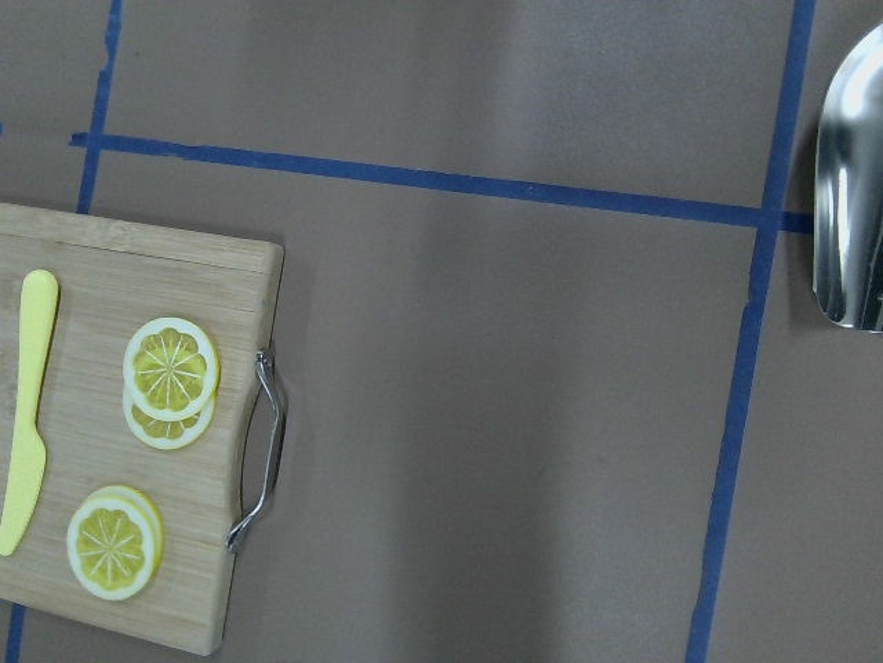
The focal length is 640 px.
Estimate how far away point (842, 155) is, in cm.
29.6
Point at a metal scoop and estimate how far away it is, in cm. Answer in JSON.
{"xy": [847, 279], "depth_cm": 30.2}
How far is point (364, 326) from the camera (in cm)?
36.6
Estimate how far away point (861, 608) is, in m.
0.316
